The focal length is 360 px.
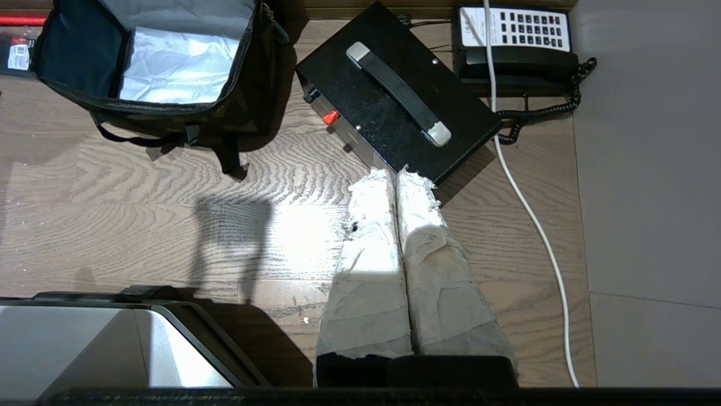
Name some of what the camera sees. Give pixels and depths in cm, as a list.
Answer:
- case (360, 113): 52.9 cm
- bag (248, 107): 57.2 cm

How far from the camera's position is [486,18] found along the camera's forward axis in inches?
23.97

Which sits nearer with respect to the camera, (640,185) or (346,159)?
(640,185)

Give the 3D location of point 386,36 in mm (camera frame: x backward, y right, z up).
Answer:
(-553, 38, 256)

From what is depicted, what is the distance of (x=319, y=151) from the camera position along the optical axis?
674mm

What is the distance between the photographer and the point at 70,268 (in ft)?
2.099

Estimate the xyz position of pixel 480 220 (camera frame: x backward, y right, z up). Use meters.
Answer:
(-0.647, 0.212, -0.028)

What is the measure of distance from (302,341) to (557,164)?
556 mm

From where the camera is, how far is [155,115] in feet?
1.687

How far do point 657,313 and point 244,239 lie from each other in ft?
2.129

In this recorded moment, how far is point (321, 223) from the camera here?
0.651m

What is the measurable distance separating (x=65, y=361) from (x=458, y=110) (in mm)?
551

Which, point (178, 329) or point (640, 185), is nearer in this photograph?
point (178, 329)

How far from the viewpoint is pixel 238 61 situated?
523mm

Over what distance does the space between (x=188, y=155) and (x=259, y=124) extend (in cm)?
15.9

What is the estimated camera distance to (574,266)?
2.104 feet

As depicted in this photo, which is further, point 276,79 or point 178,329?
point 276,79

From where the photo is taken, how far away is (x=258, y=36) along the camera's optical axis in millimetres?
549
